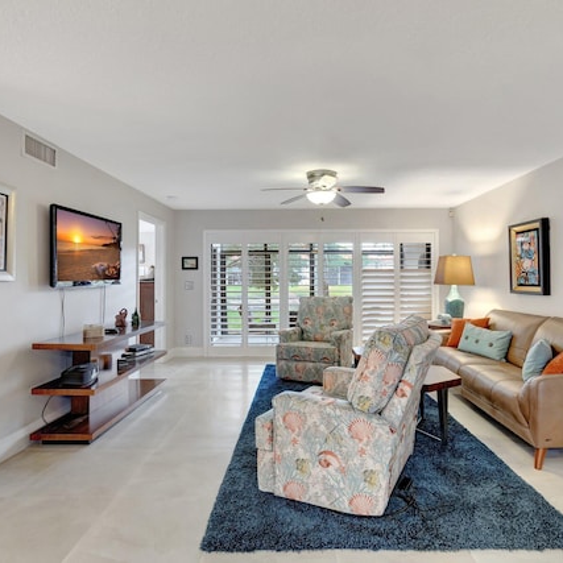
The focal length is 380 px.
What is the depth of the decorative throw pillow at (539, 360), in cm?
316.0
